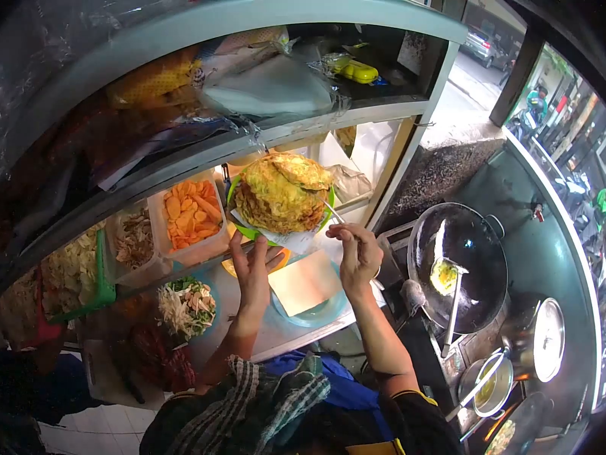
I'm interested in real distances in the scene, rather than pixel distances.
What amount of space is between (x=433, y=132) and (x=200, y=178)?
0.634m

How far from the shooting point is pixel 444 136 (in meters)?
0.548

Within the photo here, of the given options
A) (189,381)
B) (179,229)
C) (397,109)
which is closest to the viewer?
(397,109)

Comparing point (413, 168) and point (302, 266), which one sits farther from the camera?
point (302, 266)

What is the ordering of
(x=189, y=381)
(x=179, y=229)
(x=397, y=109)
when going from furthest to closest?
(x=189, y=381)
(x=179, y=229)
(x=397, y=109)

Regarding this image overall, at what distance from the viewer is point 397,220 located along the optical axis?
85.7cm

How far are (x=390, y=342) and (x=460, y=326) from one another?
46.9cm

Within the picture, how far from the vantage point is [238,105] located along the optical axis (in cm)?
19.9

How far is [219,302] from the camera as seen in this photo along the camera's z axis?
0.637 meters

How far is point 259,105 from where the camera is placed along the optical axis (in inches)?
7.87

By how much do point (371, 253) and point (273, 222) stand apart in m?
0.190

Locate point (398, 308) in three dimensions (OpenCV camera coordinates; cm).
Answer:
(36.4, 30.2, 79.0)

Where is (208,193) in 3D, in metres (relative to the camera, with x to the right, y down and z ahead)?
(-0.205, -0.075, 0.473)

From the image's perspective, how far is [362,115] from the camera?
0.225 meters

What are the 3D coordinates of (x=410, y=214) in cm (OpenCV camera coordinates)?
(42.0, -5.4, 83.9)

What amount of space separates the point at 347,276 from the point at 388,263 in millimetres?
484

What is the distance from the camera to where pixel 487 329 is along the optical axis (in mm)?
631

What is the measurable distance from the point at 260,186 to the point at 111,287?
385 mm

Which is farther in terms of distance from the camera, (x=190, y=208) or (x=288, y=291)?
(x=288, y=291)

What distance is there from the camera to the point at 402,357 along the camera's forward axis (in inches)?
13.68

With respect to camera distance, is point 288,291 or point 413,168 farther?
point 288,291

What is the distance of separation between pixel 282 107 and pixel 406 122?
206 millimetres

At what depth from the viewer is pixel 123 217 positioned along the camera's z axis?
1.493 feet
